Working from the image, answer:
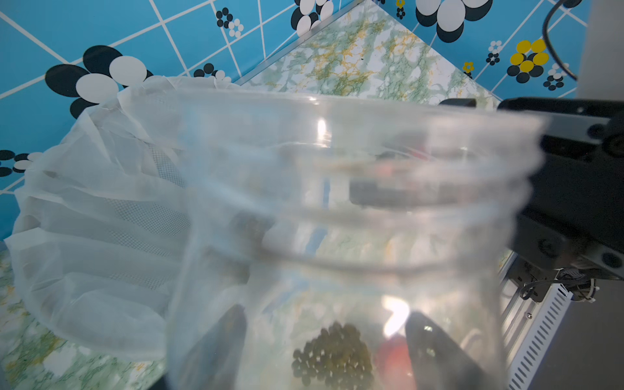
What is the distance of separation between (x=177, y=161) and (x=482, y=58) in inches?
31.19

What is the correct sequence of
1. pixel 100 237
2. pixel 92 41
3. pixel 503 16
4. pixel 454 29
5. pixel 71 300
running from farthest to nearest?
pixel 454 29
pixel 503 16
pixel 92 41
pixel 100 237
pixel 71 300

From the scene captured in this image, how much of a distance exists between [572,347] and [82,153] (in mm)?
805

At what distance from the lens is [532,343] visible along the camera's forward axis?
414mm

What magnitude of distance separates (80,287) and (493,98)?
835 mm

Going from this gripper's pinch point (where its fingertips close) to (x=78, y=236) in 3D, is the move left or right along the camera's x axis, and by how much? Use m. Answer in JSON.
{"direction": "left", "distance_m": 0.227}

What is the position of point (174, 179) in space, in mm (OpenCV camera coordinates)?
(-217, -6, 318)

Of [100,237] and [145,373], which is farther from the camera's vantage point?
[145,373]

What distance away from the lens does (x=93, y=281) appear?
183 millimetres

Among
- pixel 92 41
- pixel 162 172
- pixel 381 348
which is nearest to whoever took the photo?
pixel 381 348

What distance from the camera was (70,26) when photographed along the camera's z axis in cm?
32.3

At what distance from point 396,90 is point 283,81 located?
30.1cm

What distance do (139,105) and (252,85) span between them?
0.364 metres

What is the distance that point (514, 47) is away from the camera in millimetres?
554

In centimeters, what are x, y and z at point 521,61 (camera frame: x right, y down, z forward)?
(51.4, -29.4, 56.2)

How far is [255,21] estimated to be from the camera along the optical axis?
0.523 m

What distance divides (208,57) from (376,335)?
1.963 ft

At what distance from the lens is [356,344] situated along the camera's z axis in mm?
221

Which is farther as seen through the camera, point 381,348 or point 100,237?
point 100,237

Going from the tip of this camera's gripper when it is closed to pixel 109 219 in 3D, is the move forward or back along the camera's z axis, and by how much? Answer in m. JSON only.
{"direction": "forward", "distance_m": 0.141}

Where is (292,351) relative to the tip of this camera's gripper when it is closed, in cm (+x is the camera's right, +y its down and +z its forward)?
(-3.1, 11.0, 12.6)

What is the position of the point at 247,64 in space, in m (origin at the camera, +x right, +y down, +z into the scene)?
(-0.200, -0.297, 0.580)

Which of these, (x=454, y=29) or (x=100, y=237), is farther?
(x=454, y=29)

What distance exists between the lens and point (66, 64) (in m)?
0.344

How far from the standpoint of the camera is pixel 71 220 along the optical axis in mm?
200

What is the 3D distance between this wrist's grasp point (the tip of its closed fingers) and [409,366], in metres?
0.201

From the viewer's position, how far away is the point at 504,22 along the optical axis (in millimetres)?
538
